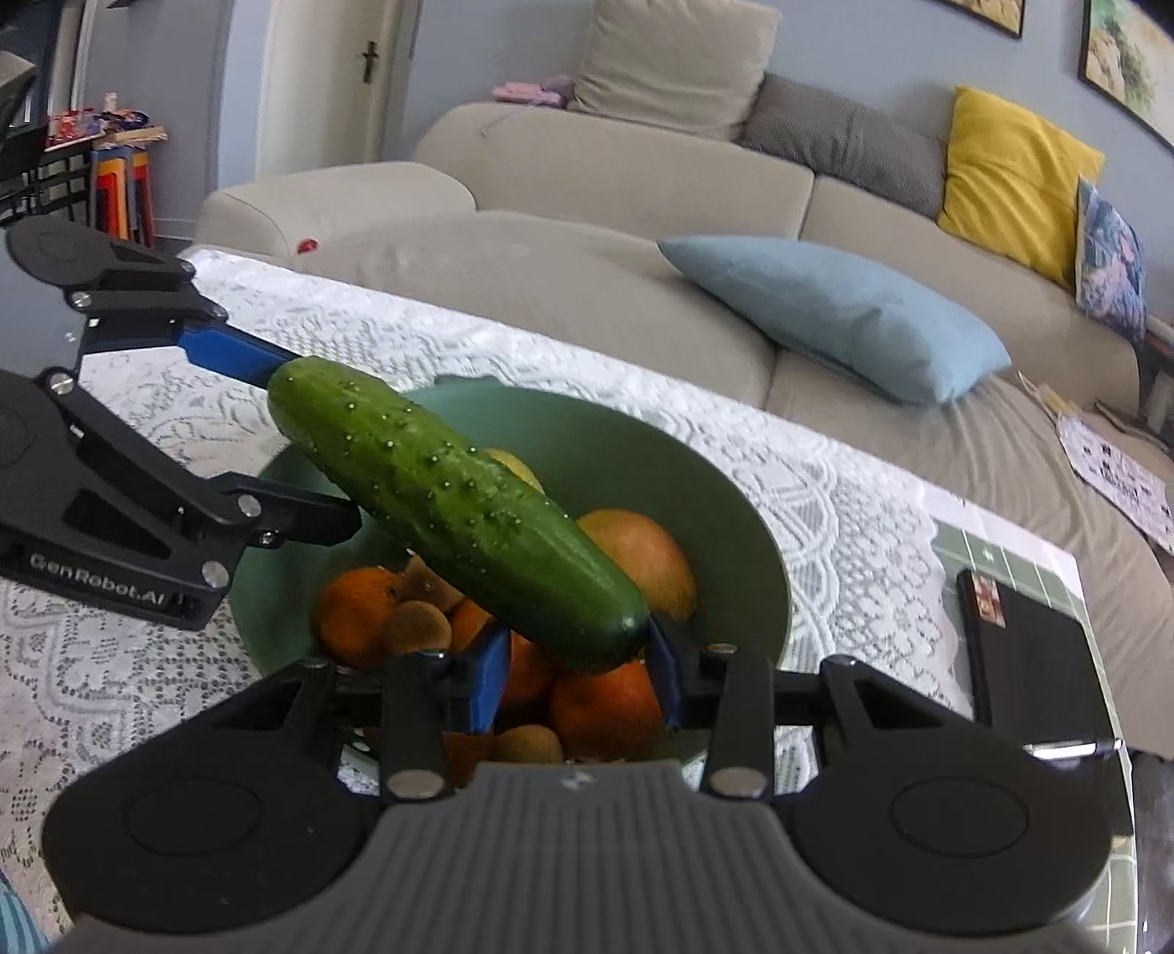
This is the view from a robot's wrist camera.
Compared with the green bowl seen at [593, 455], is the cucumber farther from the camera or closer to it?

Closer

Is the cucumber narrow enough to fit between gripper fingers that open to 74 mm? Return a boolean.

True

